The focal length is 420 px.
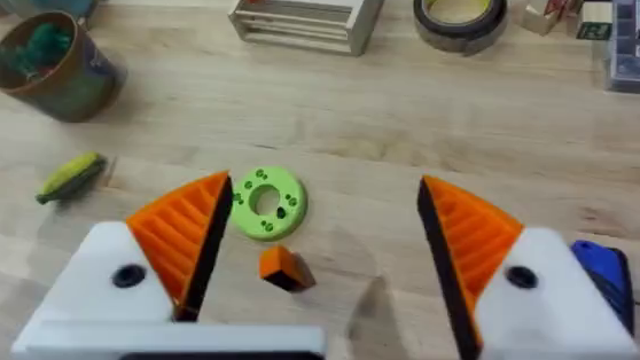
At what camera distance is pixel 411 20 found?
0.56 m

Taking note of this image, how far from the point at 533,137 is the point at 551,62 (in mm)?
102

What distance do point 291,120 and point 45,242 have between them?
1.184 ft

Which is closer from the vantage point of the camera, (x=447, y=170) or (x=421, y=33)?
(x=447, y=170)

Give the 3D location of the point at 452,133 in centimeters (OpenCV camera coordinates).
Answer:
(15.1, -5.3, 48.0)

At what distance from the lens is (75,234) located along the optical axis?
1.779ft

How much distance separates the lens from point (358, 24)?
519mm

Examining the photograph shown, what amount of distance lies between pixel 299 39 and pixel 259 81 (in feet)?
0.27

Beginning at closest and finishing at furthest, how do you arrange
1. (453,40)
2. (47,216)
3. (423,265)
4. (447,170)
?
(423,265) < (447,170) < (453,40) < (47,216)

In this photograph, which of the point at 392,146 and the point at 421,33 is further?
the point at 421,33

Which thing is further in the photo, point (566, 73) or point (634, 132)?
point (566, 73)

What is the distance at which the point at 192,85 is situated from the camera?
600 mm

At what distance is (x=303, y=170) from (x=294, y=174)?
1.2 centimetres

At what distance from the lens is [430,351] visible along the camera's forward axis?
40.0cm

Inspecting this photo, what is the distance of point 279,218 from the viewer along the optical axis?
46.6cm

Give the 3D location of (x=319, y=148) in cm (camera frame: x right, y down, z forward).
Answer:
(-0.1, -3.9, 51.1)

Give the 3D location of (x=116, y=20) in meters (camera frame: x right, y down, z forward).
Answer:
(-0.345, -0.271, 0.697)

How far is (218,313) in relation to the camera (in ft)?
1.51

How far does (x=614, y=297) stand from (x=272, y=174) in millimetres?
344

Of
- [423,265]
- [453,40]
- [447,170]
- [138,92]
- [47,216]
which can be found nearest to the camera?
[423,265]

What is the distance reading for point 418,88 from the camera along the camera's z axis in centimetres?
51.3

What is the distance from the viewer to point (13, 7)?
0.66 meters

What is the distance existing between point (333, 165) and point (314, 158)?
25 mm
